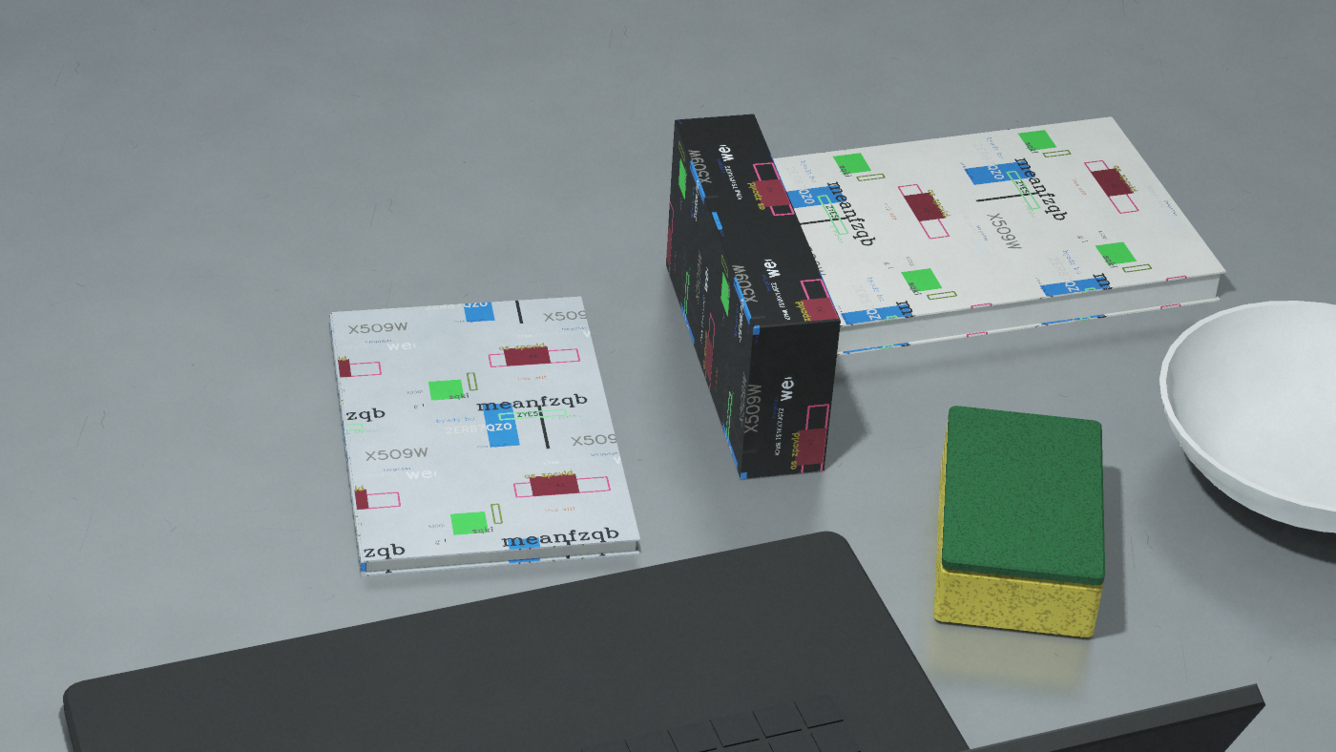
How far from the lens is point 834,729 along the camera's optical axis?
1.17 metres

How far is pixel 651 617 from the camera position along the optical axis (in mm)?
1215

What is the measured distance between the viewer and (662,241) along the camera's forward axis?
1456mm

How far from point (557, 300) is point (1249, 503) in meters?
0.36

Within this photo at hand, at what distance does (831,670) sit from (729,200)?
0.25 metres

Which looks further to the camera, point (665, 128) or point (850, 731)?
point (665, 128)

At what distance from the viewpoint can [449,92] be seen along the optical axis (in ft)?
5.11

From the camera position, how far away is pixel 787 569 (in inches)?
49.00

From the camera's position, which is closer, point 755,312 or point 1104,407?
point 755,312

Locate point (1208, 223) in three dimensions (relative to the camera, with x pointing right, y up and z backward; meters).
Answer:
(0.290, 0.082, -1.494)

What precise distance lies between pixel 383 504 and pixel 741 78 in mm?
425

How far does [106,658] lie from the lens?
1.20m

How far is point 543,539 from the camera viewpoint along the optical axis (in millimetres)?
1256

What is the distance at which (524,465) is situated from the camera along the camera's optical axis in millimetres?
1296

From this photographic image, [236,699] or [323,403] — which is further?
[323,403]

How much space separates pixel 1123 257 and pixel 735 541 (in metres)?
0.29

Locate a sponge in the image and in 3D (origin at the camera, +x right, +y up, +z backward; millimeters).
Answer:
(1020, 522), at (157, -65, -1237)

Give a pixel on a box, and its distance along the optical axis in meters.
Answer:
(751, 297), 1.270 meters

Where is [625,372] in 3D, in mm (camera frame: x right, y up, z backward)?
(-21, 2, -1369)
